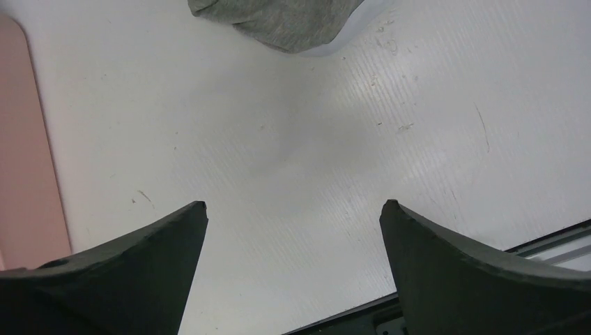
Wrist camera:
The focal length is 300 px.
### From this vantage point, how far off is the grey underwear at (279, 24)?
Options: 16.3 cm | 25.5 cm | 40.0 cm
25.5 cm

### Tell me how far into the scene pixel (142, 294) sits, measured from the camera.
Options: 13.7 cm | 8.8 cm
8.8 cm

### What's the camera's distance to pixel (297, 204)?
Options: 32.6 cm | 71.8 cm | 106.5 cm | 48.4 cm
32.6 cm

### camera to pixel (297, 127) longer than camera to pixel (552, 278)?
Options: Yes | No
Yes

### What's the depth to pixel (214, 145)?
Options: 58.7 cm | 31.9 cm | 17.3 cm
31.9 cm

